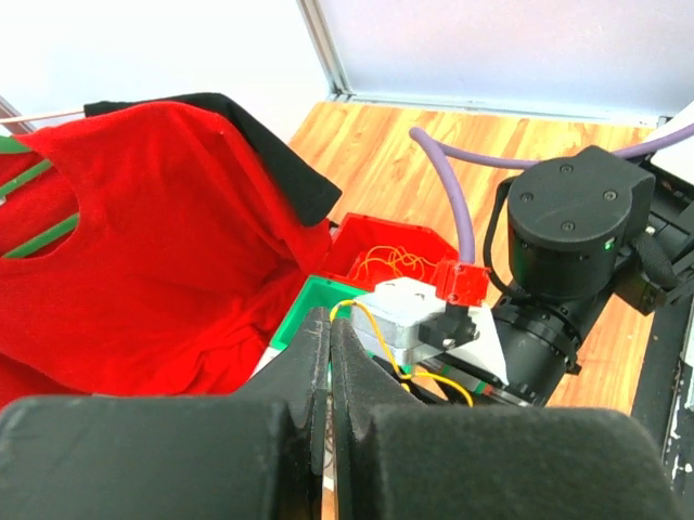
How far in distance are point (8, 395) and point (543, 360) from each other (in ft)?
2.15

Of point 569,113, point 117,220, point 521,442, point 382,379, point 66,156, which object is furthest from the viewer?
point 569,113

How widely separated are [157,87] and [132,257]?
32.3 centimetres

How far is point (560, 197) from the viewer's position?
23.7 cm

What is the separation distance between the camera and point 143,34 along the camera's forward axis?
0.68 metres

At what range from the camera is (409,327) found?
21.3 centimetres

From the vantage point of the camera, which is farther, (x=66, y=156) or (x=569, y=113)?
(x=569, y=113)

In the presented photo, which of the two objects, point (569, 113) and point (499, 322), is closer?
point (499, 322)

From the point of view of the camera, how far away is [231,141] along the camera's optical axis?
1.457 feet

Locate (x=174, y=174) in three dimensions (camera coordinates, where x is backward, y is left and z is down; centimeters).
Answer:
(-46.1, 17.3, -8.5)

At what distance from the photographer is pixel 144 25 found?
67.4 centimetres

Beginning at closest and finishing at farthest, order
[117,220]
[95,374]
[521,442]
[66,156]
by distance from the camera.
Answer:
[521,442], [66,156], [117,220], [95,374]

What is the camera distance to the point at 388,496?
0.03 m

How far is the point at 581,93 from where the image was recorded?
848mm

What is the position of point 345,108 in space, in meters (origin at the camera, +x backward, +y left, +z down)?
(-1.011, 0.004, -0.325)

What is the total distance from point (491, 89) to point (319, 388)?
3.137ft

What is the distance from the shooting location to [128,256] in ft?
1.74

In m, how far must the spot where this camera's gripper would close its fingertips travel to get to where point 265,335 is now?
0.57

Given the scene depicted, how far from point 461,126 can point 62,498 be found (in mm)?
917

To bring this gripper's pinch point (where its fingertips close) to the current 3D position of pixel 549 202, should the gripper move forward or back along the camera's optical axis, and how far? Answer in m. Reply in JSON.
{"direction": "forward", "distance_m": 0.089}

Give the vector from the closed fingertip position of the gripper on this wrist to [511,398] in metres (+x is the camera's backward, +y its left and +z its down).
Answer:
(-0.098, -0.091, 0.053)

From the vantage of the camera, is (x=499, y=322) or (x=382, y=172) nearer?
(x=499, y=322)

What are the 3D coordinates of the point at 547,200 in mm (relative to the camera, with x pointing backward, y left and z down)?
(-238, -100, -30)

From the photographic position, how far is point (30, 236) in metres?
0.47

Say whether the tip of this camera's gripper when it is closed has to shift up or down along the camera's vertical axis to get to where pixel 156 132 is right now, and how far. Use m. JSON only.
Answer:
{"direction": "up", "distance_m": 0.136}

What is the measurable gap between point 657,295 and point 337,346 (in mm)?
253

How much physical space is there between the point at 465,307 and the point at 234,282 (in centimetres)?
51.1
